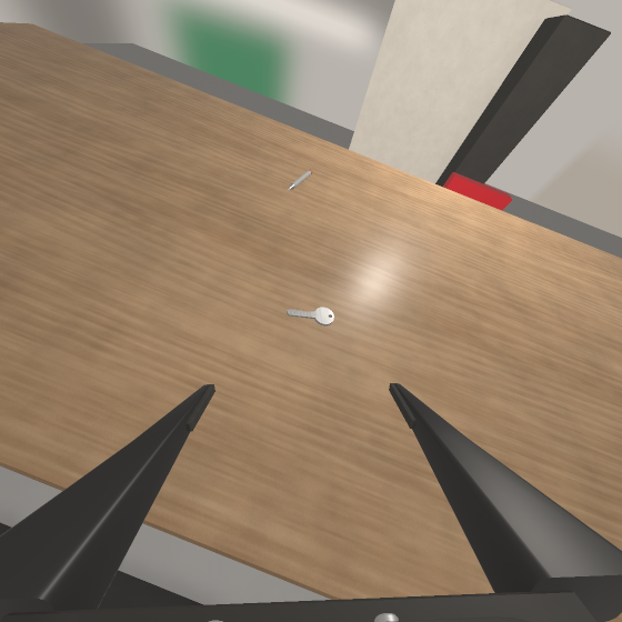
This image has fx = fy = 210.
- Tell me the distance from the viewpoint to the pen at (300, 180).
- 37.3 cm.
- The spot at pixel (170, 279): more than 39 cm from the lens or not? Reply YES or NO.
- NO.
- What's the camera depth reading for the key at (318, 315)?
- 22.6 cm.
